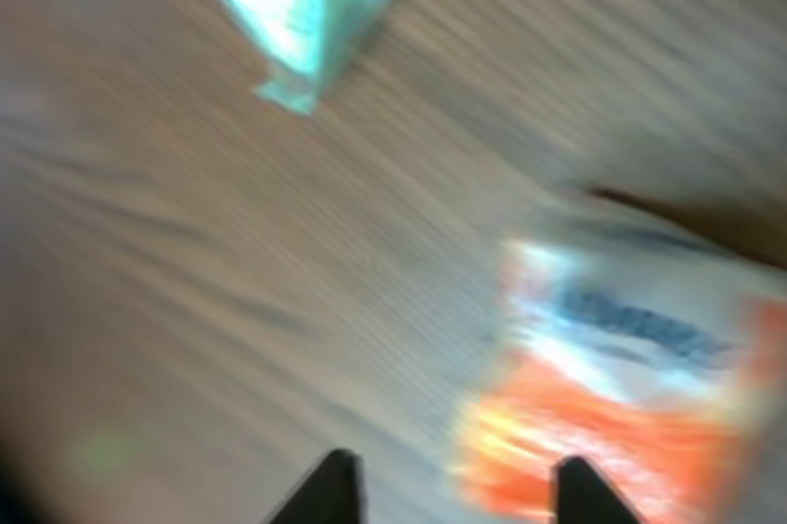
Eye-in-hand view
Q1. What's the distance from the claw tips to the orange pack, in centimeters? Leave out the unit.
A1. 4.5

